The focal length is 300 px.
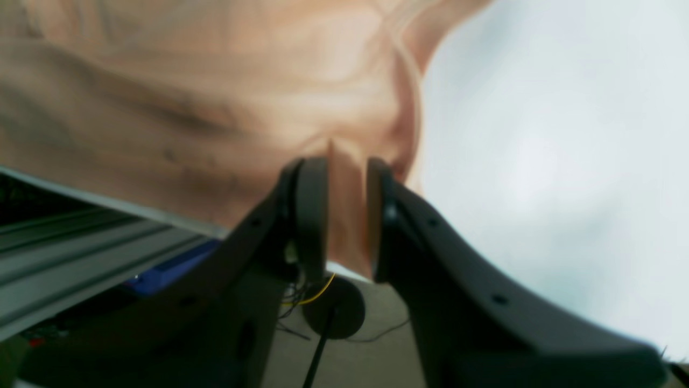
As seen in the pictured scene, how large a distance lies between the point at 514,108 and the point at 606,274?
106 millimetres

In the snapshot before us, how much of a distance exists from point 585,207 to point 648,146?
1.62 inches

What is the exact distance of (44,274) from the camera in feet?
0.771

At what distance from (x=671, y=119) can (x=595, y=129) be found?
35 mm

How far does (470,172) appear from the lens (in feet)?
0.526

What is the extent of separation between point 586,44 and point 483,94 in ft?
0.174

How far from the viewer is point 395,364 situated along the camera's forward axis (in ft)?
3.359

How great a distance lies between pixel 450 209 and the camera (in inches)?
6.44

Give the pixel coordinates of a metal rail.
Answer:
(81, 248)

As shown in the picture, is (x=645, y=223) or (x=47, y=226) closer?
(x=645, y=223)

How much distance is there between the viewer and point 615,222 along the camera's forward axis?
0.156 metres

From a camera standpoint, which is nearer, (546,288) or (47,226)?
(546,288)

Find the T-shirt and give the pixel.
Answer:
(188, 81)

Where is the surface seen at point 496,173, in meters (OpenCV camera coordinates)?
(0.081, -0.011, 0.159)

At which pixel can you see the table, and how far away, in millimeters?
[538, 134], 153 millimeters

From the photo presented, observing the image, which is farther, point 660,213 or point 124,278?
point 124,278

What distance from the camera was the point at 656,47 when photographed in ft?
0.456

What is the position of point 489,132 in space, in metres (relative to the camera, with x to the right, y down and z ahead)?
(0.076, -0.033, 0.156)

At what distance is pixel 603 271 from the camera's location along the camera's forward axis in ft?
0.529

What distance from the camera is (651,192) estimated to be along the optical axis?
0.150 meters
